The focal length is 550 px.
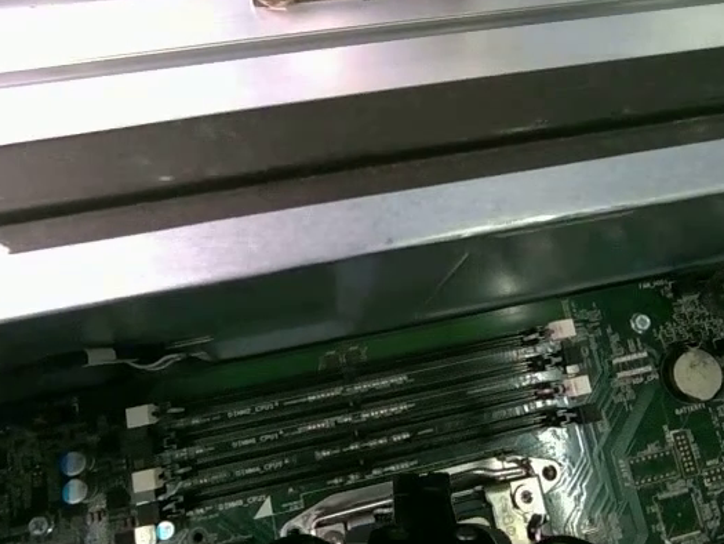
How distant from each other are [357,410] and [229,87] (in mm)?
155

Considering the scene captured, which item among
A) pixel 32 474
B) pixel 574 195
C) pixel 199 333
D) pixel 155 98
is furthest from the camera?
pixel 155 98

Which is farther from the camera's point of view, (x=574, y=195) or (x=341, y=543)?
(x=341, y=543)

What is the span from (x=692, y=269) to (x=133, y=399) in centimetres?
22.1

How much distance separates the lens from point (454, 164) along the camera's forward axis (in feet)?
0.20

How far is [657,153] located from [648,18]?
10.32 inches

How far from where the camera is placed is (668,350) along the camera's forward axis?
8.36 inches

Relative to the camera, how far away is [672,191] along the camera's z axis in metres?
0.06

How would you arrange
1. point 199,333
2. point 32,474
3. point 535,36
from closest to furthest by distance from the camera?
point 199,333 → point 32,474 → point 535,36

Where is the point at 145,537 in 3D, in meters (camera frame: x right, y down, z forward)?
(-0.073, 0.090, 0.185)

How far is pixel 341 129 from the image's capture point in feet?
0.20

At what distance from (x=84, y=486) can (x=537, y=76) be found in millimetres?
190

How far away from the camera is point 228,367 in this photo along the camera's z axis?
203 millimetres

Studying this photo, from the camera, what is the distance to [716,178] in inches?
2.52

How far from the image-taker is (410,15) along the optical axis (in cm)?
26.7

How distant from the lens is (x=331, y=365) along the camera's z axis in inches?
8.02

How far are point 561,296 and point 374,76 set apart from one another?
0.13 metres

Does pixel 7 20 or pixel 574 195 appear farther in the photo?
pixel 7 20

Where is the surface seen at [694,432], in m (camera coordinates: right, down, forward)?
(0.130, 0.063, 0.205)

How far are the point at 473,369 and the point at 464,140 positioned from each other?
15.5 cm

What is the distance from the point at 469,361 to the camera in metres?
0.20

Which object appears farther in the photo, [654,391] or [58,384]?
[654,391]

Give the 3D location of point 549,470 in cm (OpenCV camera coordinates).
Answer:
(7.0, 7.4, 19.9)
